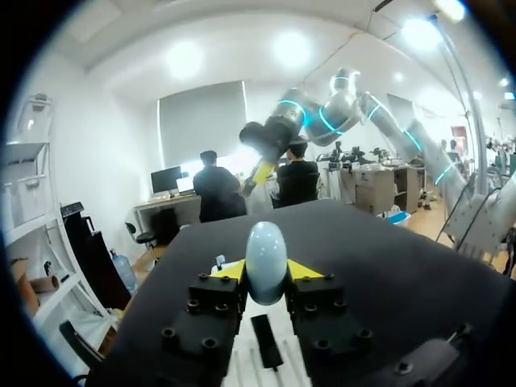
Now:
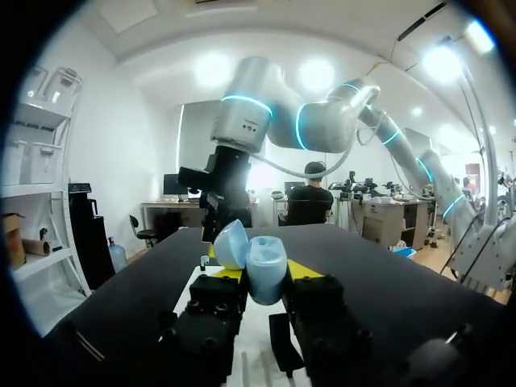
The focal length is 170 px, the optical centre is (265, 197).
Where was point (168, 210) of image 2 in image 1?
[161, 208]
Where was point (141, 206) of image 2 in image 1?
[134, 210]
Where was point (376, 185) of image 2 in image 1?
[363, 153]
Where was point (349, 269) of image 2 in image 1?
[353, 245]
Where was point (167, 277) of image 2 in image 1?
[187, 284]
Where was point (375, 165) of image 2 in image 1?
[359, 132]
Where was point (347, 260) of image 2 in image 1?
[349, 236]
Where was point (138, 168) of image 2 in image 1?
[124, 172]
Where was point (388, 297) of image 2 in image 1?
[392, 269]
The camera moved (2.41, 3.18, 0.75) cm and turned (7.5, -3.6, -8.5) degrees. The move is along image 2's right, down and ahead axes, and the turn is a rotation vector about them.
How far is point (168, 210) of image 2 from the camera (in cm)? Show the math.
In image 1: (161, 208)
Lens distortion: too large to triangulate
Estimated depth ≈ 236.5 cm
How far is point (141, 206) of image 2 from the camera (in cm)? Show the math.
In image 1: (134, 210)
Lens distortion: too large to triangulate
Estimated depth ≈ 187.8 cm
